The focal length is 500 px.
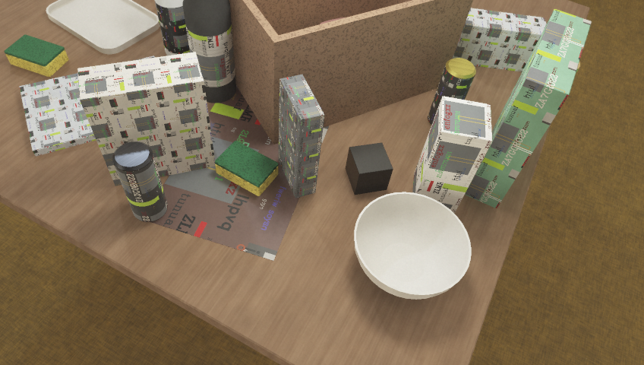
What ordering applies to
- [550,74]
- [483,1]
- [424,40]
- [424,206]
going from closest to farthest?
1. [550,74]
2. [424,206]
3. [424,40]
4. [483,1]

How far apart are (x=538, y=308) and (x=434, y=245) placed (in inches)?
33.87

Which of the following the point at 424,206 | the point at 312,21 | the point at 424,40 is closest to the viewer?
the point at 424,206

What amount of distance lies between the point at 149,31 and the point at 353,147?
1.749 feet

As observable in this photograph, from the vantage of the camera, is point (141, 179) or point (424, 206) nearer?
point (141, 179)

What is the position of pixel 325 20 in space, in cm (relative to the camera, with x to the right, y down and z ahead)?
(0.7, -34.7, 106.8)

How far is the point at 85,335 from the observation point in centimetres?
130.0

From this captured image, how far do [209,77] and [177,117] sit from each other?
0.180 meters

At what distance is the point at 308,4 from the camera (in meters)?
1.015

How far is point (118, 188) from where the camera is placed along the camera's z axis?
0.807 metres

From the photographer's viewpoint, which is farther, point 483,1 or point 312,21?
point 483,1

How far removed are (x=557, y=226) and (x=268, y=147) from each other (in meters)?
1.166

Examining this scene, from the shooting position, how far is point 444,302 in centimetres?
73.2

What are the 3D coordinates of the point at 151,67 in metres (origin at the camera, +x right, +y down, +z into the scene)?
(-0.241, -0.163, 0.706)

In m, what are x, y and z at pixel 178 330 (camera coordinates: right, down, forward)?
(-0.381, 0.393, 1.328)

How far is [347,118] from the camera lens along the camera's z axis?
93.9cm

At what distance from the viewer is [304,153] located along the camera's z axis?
29.00 inches

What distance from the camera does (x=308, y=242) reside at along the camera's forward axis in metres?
0.775

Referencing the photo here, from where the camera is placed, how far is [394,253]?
770mm

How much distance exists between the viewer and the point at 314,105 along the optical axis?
695mm

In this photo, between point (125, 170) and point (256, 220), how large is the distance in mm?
214

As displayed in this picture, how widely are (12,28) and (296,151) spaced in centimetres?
71.4

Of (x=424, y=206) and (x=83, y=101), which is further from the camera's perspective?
(x=424, y=206)
